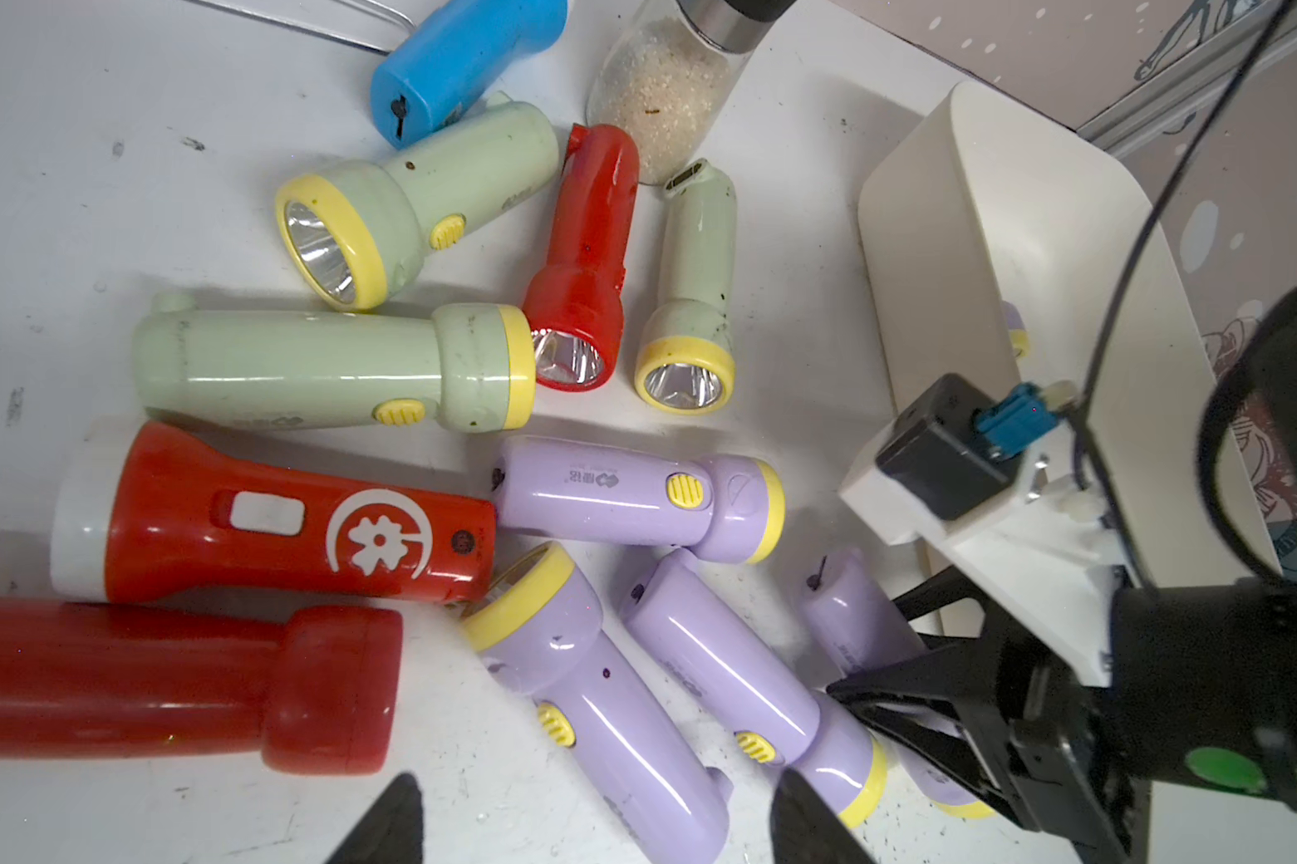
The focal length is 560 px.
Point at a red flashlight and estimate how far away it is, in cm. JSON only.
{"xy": [572, 295], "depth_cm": 22.1}
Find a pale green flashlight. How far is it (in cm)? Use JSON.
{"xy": [223, 368], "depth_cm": 16.8}
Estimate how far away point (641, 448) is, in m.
0.27
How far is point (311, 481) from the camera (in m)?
0.17
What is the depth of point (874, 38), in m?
0.47
